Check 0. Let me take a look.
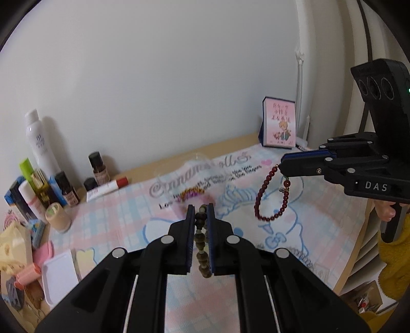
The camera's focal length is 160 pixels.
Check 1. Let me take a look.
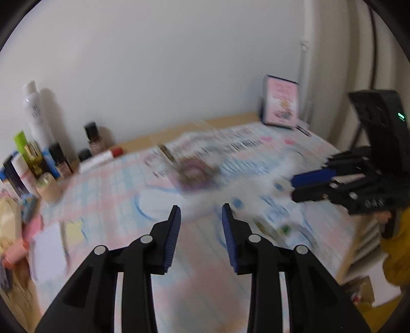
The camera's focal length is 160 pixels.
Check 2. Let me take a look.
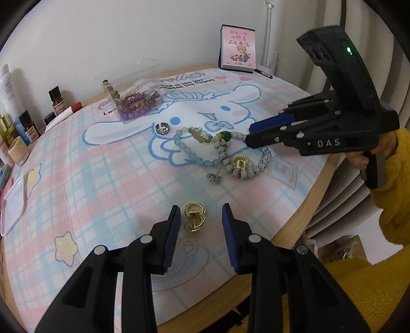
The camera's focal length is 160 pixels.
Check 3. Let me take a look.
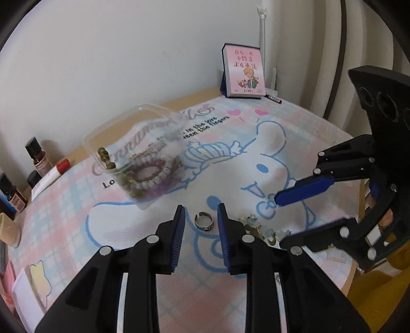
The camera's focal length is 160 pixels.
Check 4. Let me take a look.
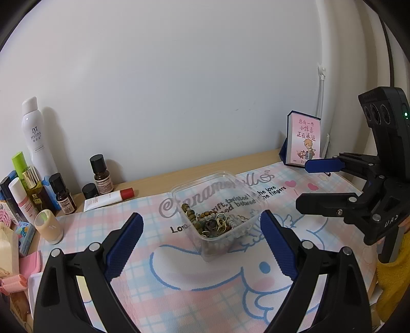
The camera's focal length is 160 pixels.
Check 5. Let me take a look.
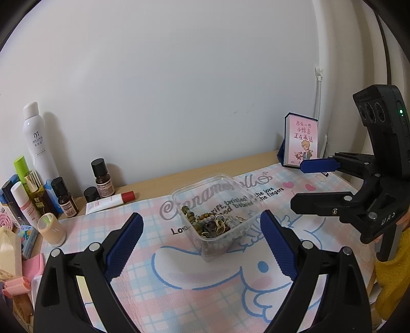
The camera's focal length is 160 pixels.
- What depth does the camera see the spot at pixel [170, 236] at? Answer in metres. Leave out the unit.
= 0.225
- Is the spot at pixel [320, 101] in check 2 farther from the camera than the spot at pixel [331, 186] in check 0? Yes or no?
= No.
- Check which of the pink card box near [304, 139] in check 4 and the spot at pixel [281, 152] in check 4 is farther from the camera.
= spot at pixel [281, 152] in check 4
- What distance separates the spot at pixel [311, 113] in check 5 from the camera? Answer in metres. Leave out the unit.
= 0.584
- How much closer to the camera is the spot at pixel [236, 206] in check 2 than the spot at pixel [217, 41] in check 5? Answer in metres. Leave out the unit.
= 0.154
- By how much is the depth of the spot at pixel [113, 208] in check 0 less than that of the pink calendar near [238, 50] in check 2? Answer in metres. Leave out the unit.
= 0.083
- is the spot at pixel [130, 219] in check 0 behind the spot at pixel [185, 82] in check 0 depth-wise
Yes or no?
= No.
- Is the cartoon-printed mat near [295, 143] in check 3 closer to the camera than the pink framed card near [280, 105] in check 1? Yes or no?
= Yes.
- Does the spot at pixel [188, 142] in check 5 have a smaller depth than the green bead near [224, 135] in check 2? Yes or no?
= No.
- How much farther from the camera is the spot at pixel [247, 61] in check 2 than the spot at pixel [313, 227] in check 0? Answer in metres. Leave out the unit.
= 0.148
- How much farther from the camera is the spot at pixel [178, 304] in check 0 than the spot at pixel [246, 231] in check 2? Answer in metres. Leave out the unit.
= 0.058
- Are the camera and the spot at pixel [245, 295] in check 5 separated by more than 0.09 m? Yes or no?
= Yes.
